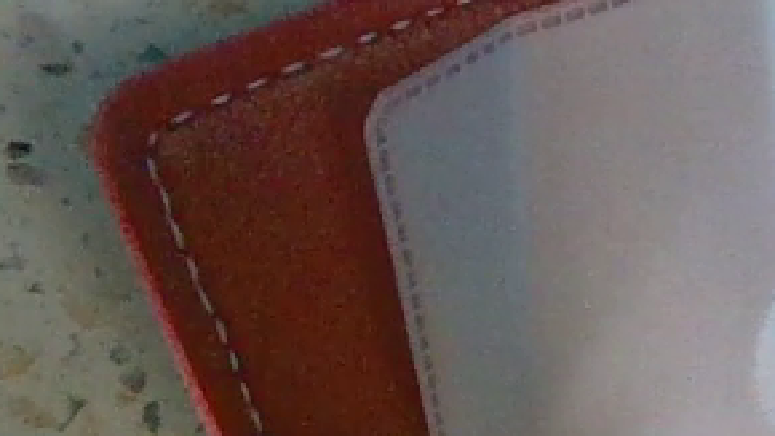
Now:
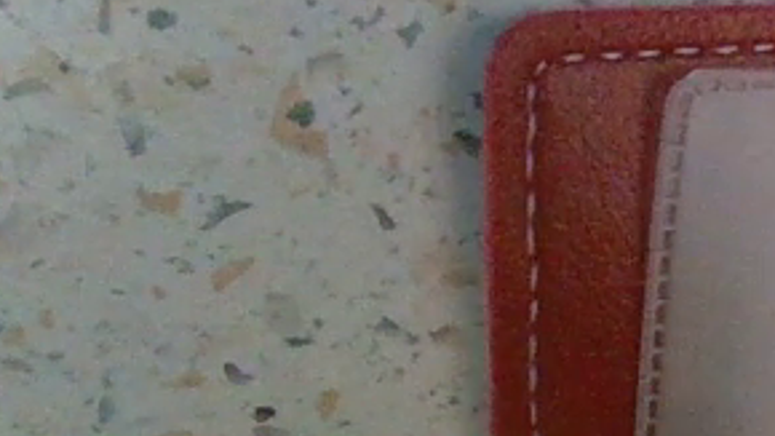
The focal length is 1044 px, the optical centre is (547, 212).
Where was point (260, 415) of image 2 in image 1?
[14, 151]
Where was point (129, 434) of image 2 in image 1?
out of view
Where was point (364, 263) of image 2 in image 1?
out of view
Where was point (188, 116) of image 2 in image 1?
out of view
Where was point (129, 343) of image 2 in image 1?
out of view
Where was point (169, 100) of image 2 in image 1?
out of view
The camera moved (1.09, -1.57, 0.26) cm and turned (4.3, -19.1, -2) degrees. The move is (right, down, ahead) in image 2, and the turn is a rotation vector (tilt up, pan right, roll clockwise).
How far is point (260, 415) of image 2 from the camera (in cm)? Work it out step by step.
In image 1: (14, 151)
Lens distortion: small
Without the rotation = (14, 151) rotated by (-4.3, 19.1, 2) degrees = (403, 221)
Shift in y = 221 - 415 = -194 px
Pixels from centre = 221 - 212 = 9 px
Depth = (focal length * move down - pixels from centre * move ahead) / shift = (1044 * (-1.57) - 9 * 0.26) / (-194) = (-1639.08 - 2.34) / (-194) = -1641.42 / (-194) = 8.5 cm
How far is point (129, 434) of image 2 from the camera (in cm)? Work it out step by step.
In image 1: out of view, so can't triangulate
Depth ≈ 8.2 cm
